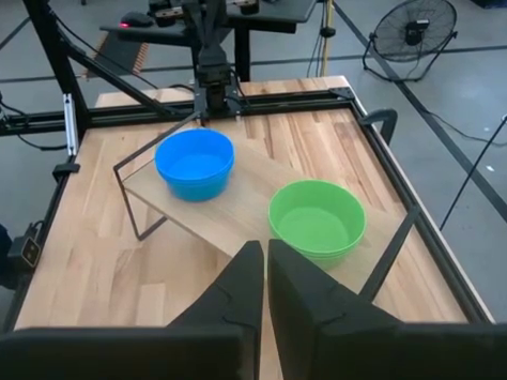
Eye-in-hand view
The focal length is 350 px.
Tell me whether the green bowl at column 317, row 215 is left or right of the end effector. Right
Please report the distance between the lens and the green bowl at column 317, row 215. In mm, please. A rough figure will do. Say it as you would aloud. Four hundred seventy-nine millimetres
